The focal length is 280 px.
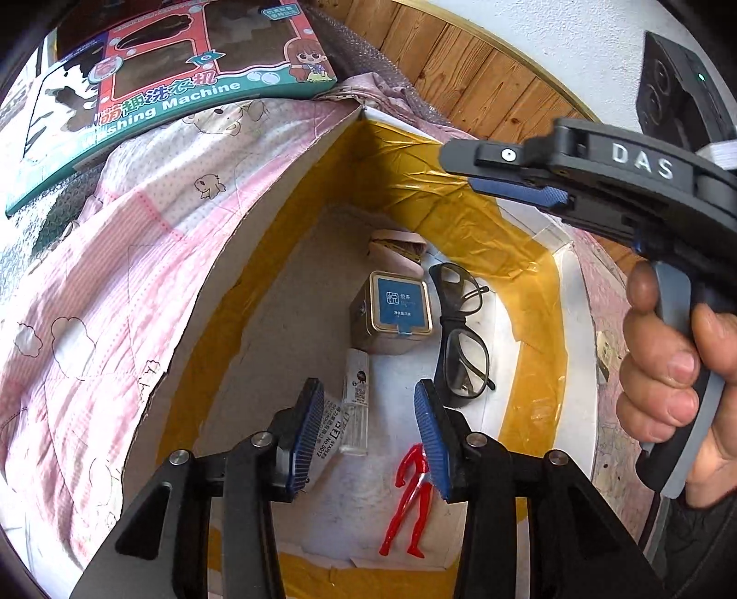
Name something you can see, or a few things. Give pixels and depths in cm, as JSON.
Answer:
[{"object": "blue lid", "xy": [397, 314], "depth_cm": 19.5}, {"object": "printed paper slip", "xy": [330, 428], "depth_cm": 18.1}, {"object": "pink stapler", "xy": [398, 246], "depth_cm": 26.2}, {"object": "white printed label", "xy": [355, 406], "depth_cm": 18.8}]

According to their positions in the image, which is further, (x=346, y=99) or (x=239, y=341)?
(x=346, y=99)

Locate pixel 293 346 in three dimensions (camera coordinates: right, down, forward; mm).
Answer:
(-57, 26, 210)

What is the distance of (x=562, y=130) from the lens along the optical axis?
60 millimetres

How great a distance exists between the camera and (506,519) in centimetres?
4.6

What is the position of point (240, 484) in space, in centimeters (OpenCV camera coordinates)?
(-3.3, 4.4, 5.7)

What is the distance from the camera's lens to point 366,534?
168 millimetres

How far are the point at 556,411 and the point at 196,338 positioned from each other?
0.226 m

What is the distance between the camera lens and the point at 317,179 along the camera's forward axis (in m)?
0.181

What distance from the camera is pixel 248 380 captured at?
0.188 m

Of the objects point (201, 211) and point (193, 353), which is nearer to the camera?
point (193, 353)

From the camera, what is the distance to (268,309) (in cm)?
20.5

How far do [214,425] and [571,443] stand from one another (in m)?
0.243

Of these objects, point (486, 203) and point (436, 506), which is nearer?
point (436, 506)

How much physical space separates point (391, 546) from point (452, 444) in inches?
6.70

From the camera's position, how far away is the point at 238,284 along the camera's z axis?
13.5cm

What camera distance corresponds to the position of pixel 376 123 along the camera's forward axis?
18.3cm

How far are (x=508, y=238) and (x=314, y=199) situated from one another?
0.588 feet
